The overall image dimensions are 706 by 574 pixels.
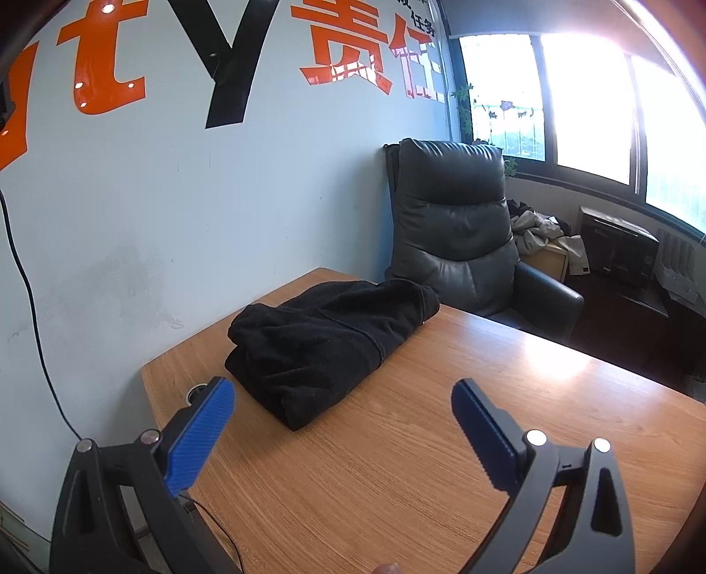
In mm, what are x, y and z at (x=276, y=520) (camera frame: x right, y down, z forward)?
(-96, 307, 280)

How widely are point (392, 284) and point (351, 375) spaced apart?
0.222 metres

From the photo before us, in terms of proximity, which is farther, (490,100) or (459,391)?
(490,100)

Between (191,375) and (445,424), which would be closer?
(445,424)

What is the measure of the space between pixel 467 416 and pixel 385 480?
0.312 m

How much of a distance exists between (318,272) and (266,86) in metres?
0.667

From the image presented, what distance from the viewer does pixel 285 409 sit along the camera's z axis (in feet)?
1.295

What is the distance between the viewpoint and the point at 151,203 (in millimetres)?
522

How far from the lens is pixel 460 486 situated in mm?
289

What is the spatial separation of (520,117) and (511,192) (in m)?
0.525

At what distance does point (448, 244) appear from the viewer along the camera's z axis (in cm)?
101.7

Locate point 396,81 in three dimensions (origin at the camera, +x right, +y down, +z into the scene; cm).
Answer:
(23.7, -101.6, 92.2)

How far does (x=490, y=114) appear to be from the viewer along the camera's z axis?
1.244 meters

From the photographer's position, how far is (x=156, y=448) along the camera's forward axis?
2.42 inches

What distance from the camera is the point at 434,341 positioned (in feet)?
1.852

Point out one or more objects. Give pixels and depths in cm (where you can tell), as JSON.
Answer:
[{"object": "wooden table", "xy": [418, 463], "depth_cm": 33.7}, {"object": "black leather armchair", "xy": [459, 229], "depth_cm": 100.4}, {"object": "cable", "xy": [28, 286]}, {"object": "black garment", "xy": [331, 340], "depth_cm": 45.5}]

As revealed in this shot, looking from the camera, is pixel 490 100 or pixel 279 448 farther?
pixel 490 100

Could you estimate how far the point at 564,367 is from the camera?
0.413 metres
